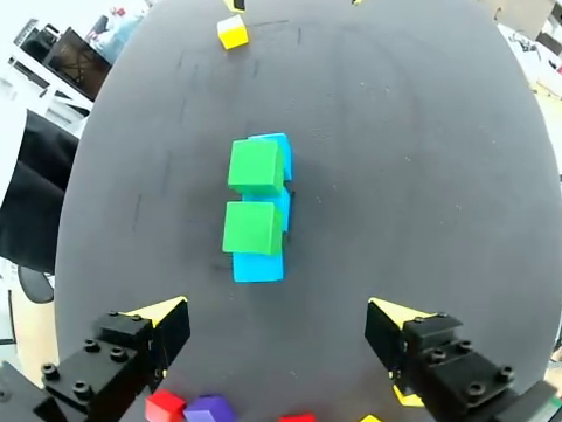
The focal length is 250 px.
point (362, 274) z-depth	17.9 centimetres
distance from camera to the purple cube at pixel (210, 413)	14.6 centimetres
camera-to-point (237, 109) distance	23.3 centimetres
point (369, 25) depth estimate	23.1 centimetres
lens-to-point (166, 336) distance	7.7 centimetres
